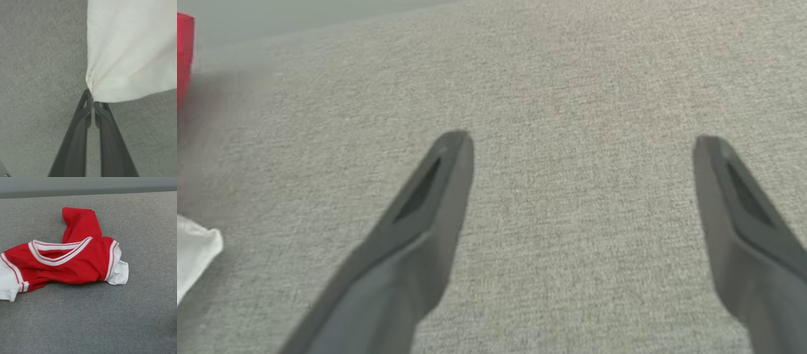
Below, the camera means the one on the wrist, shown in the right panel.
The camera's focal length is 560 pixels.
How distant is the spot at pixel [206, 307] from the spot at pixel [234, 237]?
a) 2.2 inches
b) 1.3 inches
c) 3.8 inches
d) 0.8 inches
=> b
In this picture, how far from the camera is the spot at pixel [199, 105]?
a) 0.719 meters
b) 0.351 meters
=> b
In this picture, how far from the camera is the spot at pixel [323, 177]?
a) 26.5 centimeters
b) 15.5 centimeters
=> a
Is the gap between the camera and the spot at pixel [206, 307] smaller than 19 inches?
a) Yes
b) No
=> a
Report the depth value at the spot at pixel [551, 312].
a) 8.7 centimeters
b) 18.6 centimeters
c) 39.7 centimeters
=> b
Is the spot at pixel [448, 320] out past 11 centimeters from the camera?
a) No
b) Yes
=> b
